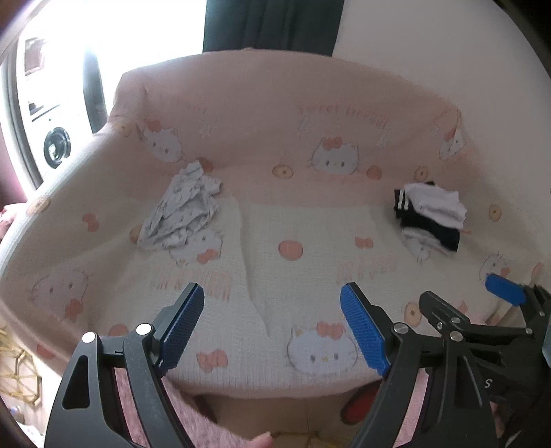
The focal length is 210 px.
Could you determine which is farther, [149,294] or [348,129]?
[348,129]

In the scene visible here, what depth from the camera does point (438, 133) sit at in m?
0.558

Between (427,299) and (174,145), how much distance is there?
0.742m

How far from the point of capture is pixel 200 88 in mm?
499

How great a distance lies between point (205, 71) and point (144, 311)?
2.110 ft

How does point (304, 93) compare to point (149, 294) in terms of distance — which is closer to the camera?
point (149, 294)

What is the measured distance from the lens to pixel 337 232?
54.0 cm

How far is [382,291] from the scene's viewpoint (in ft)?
1.382

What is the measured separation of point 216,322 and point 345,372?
0.838ft

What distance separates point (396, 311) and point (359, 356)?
14.1cm

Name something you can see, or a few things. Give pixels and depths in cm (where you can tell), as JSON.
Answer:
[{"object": "round washer door", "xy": [57, 148]}, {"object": "sofa cover", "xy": [269, 241], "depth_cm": 50.3}]

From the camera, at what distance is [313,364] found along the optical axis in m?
0.312

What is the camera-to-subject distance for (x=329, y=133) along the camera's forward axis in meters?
0.615

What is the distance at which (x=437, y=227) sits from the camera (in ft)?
1.540

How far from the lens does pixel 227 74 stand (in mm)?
480

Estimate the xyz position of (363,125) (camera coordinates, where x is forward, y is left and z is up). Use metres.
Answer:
(0.589, -0.295, 0.341)

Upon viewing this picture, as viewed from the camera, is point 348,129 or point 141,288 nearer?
point 141,288

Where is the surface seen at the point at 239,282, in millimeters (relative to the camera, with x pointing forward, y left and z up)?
(421, 69, -106)
